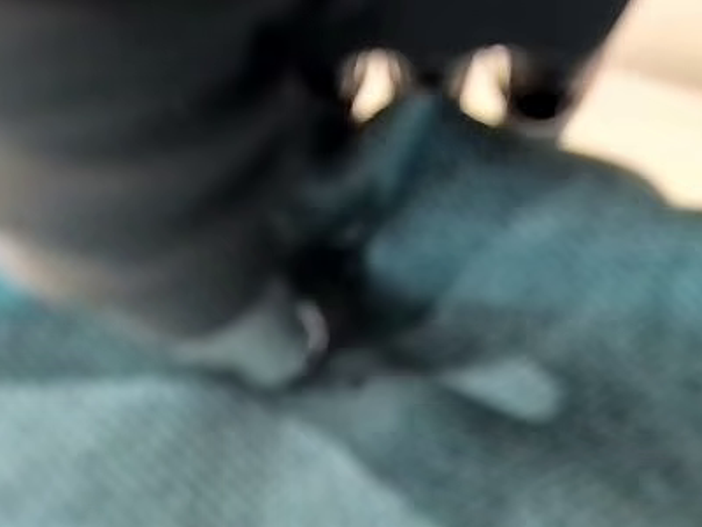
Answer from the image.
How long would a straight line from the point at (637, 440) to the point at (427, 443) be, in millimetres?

Approx. 36 mm.

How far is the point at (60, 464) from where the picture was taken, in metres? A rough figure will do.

Approx. 0.09 m.

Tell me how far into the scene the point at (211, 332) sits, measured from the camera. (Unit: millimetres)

Approx. 79 mm.

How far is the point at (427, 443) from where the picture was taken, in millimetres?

Approx. 94 mm.

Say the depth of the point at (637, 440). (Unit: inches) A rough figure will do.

Approx. 4 in.

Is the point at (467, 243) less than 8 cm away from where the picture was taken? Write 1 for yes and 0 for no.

0

